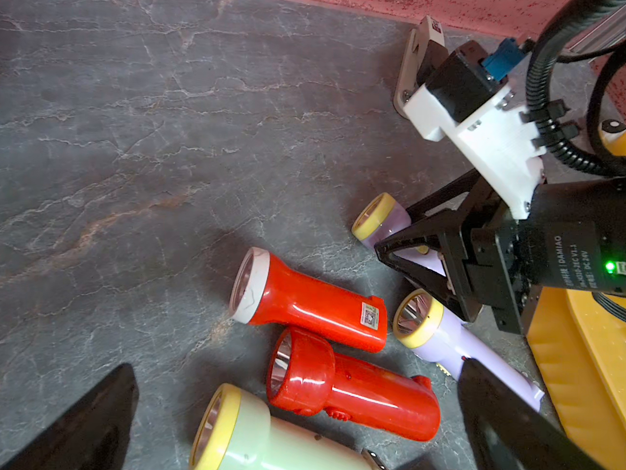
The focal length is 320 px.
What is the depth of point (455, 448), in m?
0.254
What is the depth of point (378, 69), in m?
0.409
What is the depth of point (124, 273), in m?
0.229
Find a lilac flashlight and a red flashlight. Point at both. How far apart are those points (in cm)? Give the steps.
Lilac flashlight: at (431, 331), depth ≈ 23.9 cm
Red flashlight: at (318, 381), depth ≈ 20.2 cm
Offset in the image plane ≈ 8.6 cm
Depth offset = 23.9 - 20.2 = 3.7 cm
Distance = sqrt(offset in the image plane^2 + depth offset^2) = sqrt(8.6^2 + 3.7^2) = 9.4 cm
